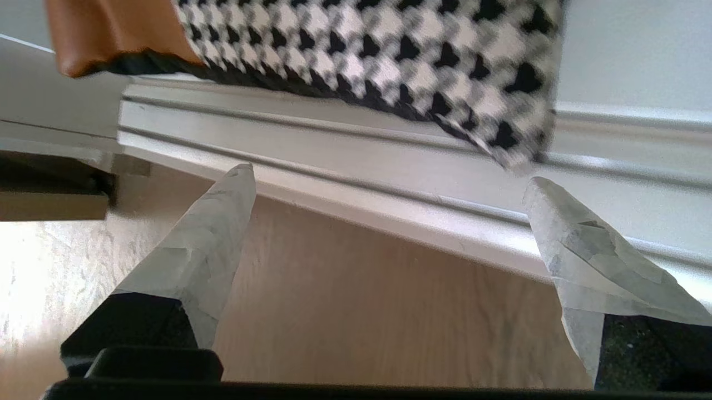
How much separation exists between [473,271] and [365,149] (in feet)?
0.483

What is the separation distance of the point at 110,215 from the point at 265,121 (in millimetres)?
446

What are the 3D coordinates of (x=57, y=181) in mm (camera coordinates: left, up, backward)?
(495, 31, -581)

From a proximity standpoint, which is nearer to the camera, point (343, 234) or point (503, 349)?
point (503, 349)

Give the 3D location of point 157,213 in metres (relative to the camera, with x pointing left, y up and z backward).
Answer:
(0.316, -0.020, -0.558)

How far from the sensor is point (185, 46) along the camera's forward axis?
0.866ft

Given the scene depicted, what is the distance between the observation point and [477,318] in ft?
1.057

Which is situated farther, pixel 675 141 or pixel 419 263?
pixel 419 263

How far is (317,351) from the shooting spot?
1.325ft

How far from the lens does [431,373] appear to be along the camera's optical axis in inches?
13.39

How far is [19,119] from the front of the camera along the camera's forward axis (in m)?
0.413

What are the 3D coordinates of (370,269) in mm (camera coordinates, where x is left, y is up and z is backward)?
(-12, -72, -377)

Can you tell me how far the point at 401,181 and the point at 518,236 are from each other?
0.308ft

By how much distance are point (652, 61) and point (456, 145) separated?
118 mm

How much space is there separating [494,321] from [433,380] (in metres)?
0.084

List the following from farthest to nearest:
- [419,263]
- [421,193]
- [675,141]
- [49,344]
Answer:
1. [49,344]
2. [419,263]
3. [421,193]
4. [675,141]

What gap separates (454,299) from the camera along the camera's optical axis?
0.333 metres

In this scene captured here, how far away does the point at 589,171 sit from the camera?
22.1cm

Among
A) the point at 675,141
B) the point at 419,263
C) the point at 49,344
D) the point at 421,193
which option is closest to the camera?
the point at 675,141

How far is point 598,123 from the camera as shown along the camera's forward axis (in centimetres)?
21.7

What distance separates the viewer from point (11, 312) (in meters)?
0.787

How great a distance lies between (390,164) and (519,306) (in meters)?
0.165

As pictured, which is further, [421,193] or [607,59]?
[421,193]
